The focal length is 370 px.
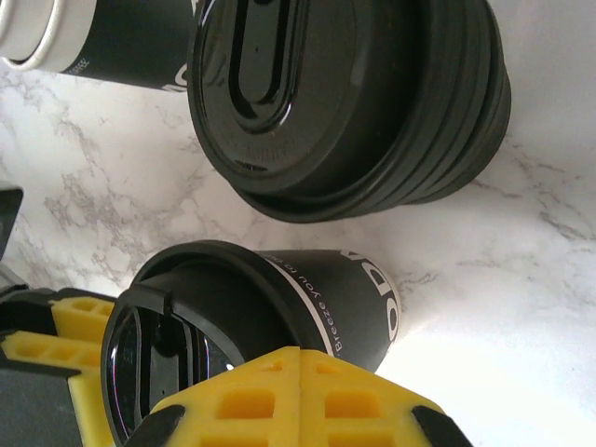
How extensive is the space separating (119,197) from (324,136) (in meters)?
0.300

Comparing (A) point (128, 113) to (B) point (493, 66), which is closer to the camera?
(B) point (493, 66)

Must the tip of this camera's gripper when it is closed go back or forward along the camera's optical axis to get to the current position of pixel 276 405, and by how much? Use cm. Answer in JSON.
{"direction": "back", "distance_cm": 2.8}

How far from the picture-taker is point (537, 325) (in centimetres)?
15.9

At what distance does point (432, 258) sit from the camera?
0.183 meters

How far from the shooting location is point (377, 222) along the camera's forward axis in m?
0.198

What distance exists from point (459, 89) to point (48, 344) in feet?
0.555

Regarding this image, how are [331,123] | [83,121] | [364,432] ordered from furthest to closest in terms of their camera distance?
[83,121], [331,123], [364,432]

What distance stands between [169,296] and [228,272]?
0.019 meters

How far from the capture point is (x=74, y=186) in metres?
0.379

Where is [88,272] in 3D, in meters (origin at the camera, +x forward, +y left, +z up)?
(0.372, 0.215, -0.047)

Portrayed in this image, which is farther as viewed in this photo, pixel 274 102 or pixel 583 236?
pixel 583 236

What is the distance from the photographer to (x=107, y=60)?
19.6 centimetres

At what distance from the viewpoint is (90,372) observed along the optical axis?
13.4 cm

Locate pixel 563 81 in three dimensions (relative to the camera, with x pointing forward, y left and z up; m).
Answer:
(0.149, -0.110, 0.060)

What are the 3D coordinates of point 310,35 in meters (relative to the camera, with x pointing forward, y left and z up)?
(0.083, -0.003, 0.044)

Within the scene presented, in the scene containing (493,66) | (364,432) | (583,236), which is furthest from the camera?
(583,236)

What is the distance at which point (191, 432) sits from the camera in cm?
5.7

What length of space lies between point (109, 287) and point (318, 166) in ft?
1.089

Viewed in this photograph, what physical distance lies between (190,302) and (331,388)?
4.9 cm

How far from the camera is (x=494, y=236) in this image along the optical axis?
167mm

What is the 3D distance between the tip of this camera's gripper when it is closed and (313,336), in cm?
1.4

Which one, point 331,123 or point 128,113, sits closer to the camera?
point 331,123

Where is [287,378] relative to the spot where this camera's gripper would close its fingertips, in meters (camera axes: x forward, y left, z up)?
(-0.019, 0.003, 0.005)

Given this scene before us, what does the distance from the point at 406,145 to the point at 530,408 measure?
149 millimetres

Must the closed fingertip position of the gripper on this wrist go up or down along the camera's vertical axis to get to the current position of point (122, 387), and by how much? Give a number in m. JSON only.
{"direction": "down", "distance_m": 0.020}

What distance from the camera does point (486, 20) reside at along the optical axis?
96mm
